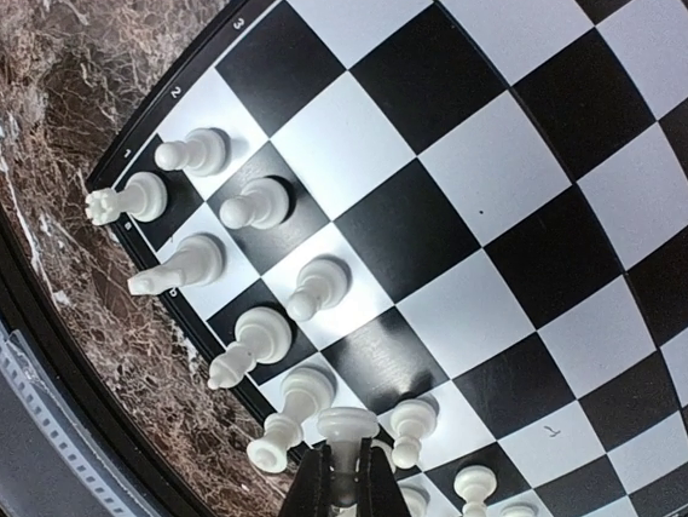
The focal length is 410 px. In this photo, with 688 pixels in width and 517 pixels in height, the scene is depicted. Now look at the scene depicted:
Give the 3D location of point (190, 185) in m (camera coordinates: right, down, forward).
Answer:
(-0.052, -0.025, 0.133)

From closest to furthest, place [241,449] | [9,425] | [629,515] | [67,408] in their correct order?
[629,515], [241,449], [67,408], [9,425]

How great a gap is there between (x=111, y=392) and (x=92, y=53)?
180 millimetres

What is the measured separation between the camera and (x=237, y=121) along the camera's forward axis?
0.401ft

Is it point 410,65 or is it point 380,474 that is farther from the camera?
point 410,65

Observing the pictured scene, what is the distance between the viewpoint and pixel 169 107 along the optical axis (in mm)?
127

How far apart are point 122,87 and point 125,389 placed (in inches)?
6.11

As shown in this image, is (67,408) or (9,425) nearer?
(67,408)

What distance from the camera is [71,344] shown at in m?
0.203

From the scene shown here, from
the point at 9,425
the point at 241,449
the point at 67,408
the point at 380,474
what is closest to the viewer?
the point at 380,474

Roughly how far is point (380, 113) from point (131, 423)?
0.705 ft

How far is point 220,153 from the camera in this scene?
0.124 meters

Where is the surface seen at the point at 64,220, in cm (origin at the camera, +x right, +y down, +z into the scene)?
(-14.2, -1.9, 17.8)

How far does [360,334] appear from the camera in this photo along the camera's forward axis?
13.1 centimetres

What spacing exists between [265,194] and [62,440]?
271mm

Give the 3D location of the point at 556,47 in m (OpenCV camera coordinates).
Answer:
(0.058, -0.057, 0.092)

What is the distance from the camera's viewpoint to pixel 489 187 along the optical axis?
108 millimetres

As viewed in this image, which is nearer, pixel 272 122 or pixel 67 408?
pixel 272 122

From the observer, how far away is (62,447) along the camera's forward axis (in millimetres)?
244

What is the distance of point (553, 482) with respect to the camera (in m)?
0.129

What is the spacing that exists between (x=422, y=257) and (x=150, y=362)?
0.146 metres

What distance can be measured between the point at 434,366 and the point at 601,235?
65 millimetres

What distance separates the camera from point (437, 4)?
0.098 metres
